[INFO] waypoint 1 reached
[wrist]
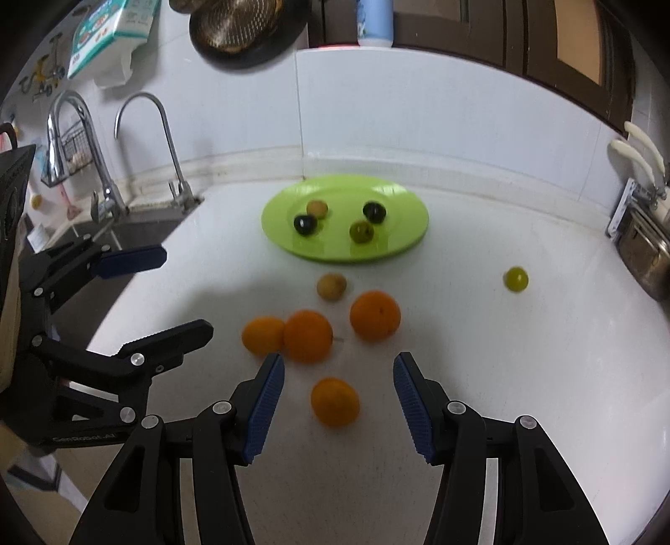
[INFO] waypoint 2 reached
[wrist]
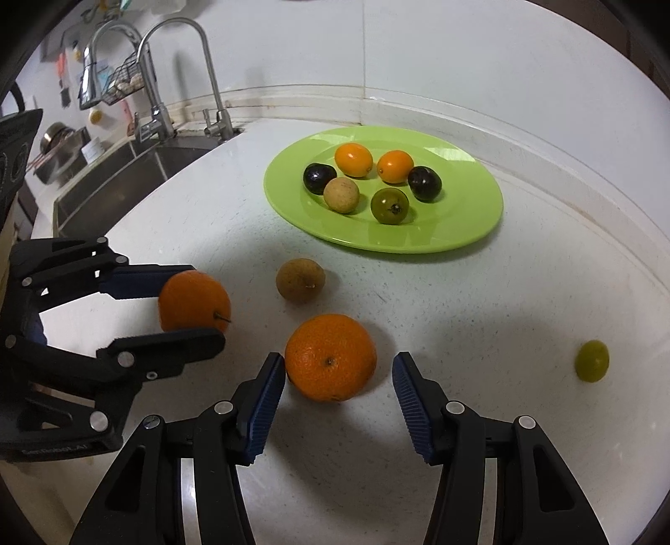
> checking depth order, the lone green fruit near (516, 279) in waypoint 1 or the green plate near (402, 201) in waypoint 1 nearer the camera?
lone green fruit
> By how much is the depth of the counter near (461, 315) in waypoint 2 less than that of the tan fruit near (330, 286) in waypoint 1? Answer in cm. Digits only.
8.2
